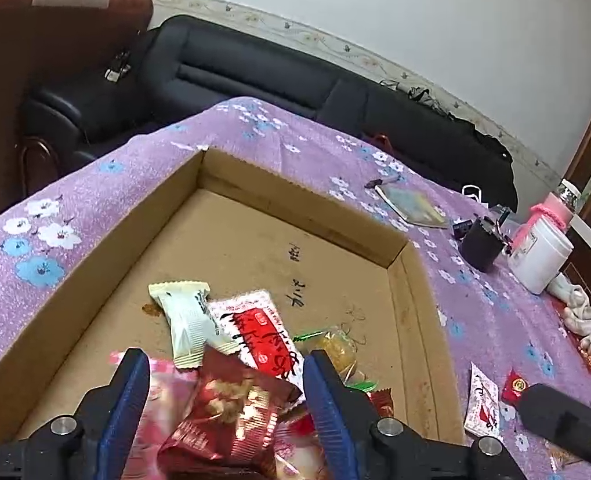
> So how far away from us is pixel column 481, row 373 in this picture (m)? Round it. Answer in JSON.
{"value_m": 0.26}
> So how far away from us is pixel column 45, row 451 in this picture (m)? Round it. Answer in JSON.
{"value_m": 0.05}
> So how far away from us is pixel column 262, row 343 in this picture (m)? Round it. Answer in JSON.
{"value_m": 0.18}
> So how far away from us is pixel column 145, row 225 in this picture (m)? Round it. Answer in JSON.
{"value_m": 0.21}
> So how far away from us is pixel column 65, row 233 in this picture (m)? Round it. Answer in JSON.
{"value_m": 0.19}
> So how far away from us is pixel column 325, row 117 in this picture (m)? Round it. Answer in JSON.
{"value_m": 1.41}
